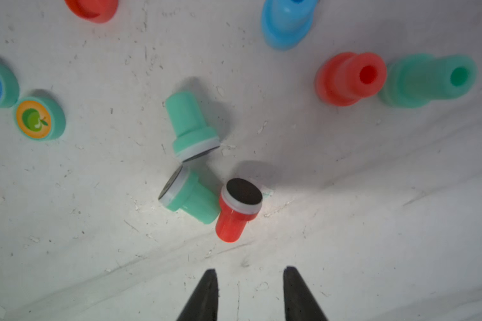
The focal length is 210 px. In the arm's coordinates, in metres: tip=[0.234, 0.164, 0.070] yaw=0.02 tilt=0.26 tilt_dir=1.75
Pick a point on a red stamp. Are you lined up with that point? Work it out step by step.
Red stamp: pixel (237, 209)
Spot straight below the gripper: (254, 216)
Offset right in the picture ~ -0.010 m
Offset up in the picture ~ 0.017 m
Picture right, in the arm's axes = (cos(yaw), sin(yaw)) = (cos(0.02), sin(0.02)) = (1.000, 0.020)
Picture up, in the arm's axes = (-sin(yaw), cos(yaw)) = (-0.020, 1.000)
Move = offset right * picture right + offset up * picture up = -0.010 * (1.000, 0.020) + 0.017 * (-0.020, 1.000) = (-0.010, 0.017) m
New position = tip + move = (0.234, 0.164) + (-0.010, 0.017) = (0.224, 0.181) m
Length of the move = sqrt((-0.010)**2 + 0.017**2) = 0.01972 m
Lined up (within 0.02 m)? 0.01972 < 0.02, so yes
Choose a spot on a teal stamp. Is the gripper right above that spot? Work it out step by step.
Teal stamp: pixel (190, 196)
Spot straight below the gripper: (254, 216)
Offset right in the picture ~ -0.038 m
Offset up in the picture ~ 0.023 m
Picture right, in the arm's axes = (cos(yaw), sin(yaw)) = (cos(0.02), sin(0.02)) = (1.000, 0.020)
Picture up, in the arm's axes = (-sin(yaw), cos(yaw)) = (-0.020, 1.000)
Move = offset right * picture right + offset up * picture up = -0.038 * (1.000, 0.020) + 0.023 * (-0.020, 1.000) = (-0.038, 0.022) m
New position = tip + move = (0.234, 0.164) + (-0.038, 0.022) = (0.196, 0.186) m
Length of the move = sqrt((-0.038)**2 + 0.022**2) = 0.044 m
Lined up (within 0.02 m)? 0.044 >= 0.02, so no
